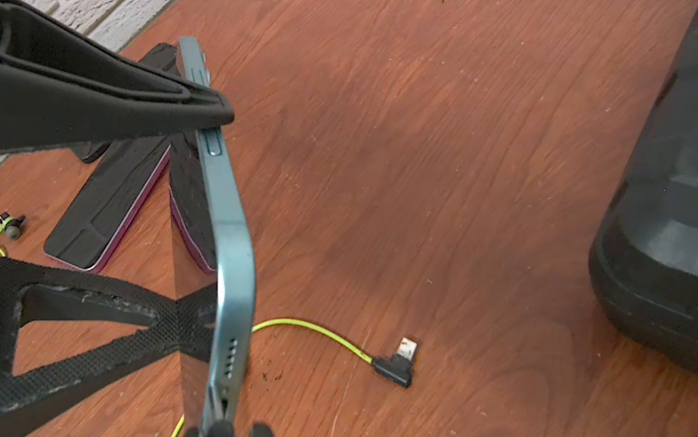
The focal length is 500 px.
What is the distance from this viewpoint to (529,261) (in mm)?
283

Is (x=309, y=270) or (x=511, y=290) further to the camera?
(x=309, y=270)

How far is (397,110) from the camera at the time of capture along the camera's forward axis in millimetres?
368

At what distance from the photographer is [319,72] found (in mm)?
416

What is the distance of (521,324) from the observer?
267mm

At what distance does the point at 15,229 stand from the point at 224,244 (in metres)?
0.379

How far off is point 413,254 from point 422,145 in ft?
0.260

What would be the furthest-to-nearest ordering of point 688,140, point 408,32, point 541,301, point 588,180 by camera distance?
point 408,32
point 588,180
point 541,301
point 688,140

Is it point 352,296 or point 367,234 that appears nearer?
point 352,296

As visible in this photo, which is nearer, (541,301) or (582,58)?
(541,301)

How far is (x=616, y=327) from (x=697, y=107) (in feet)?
0.289

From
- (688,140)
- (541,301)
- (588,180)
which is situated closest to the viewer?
(688,140)

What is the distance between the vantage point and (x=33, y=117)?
0.097m

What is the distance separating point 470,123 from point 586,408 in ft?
0.544

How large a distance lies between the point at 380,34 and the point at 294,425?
296mm

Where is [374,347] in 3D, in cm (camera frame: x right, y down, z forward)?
(1.0, 6.1, 27.3)

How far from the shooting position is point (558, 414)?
24.4cm

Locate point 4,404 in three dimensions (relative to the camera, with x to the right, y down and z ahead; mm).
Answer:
(-95, 49, 125)

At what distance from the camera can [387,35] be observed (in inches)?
16.60

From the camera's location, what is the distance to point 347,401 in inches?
10.27

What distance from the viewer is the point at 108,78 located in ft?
0.430

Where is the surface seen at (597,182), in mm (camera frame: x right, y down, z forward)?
(126, -20, 301)

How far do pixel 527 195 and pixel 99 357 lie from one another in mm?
240
